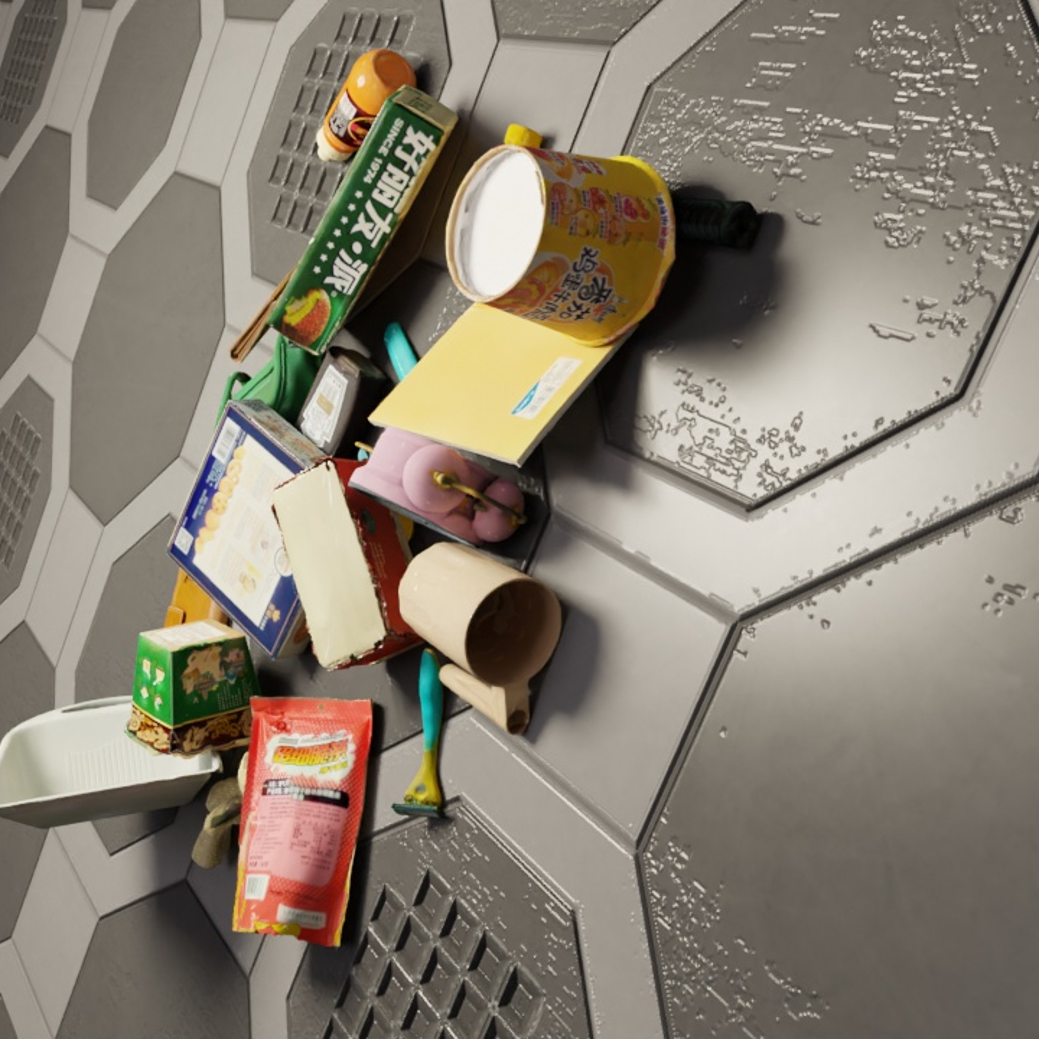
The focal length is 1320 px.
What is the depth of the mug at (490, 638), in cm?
99.8
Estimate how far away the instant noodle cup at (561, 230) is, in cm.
93.4
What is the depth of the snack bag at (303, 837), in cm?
113.9
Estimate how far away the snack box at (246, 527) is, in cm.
125.2
